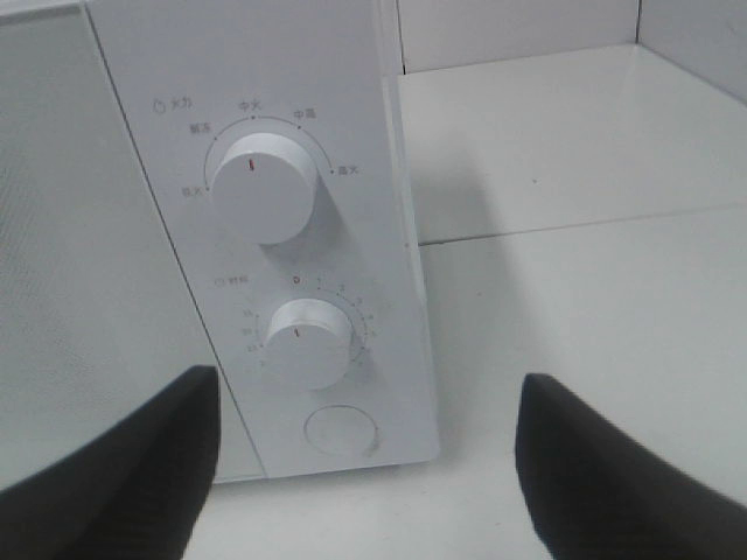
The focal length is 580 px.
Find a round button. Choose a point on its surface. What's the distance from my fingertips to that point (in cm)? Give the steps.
Where the fingertips would meet: pixel (374, 409), depth: about 12.0 cm
Round button: pixel (265, 177), depth: about 20.4 cm
Forward = object depth - fingertip depth = 20.4 - 12.0 = 8.4 cm
Right of the fingertips: about -3.8 cm
Down from the fingertips: about -5.9 cm
Straight-line distance = sqrt(forward^2 + right^2 + down^2) = sqrt(8.4^2 + (-3.8)^2 + (-5.9)^2) = 10.9 cm
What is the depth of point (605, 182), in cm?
57.0
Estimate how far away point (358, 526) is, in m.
0.296
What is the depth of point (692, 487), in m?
0.081
